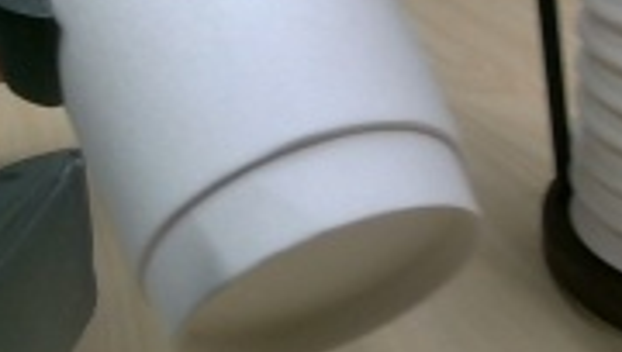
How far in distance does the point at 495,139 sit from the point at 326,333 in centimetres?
19.6

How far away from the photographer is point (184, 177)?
4.46 inches

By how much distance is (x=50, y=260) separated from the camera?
0.08m

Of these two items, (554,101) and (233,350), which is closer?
(233,350)

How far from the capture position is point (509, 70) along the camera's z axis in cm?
37.1

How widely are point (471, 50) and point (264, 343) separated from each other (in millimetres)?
296

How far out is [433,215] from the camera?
0.12 m

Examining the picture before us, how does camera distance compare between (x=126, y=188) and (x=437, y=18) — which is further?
(x=437, y=18)

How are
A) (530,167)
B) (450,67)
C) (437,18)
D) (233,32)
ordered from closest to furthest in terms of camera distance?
1. (233,32)
2. (530,167)
3. (450,67)
4. (437,18)

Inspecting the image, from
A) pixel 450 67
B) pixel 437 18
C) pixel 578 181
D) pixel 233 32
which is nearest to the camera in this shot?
pixel 233 32

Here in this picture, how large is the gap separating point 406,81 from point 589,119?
112 mm

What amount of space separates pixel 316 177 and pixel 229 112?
0.02 m

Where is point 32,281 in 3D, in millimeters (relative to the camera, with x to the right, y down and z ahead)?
(-29, 11, 79)

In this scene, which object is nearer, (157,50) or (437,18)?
(157,50)

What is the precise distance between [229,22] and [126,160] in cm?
2.8

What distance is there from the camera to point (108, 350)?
9.56 inches

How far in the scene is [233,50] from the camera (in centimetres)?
11.5

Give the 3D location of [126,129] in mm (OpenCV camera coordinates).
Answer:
(-30, -8, 121)

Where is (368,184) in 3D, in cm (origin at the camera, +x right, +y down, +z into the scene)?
(0.8, 0.1, 11.1)

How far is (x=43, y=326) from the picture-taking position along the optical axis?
0.270 ft

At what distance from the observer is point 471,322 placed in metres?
0.23

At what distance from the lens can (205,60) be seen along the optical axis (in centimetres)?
11.6

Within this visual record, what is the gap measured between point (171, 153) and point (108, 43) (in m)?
0.02
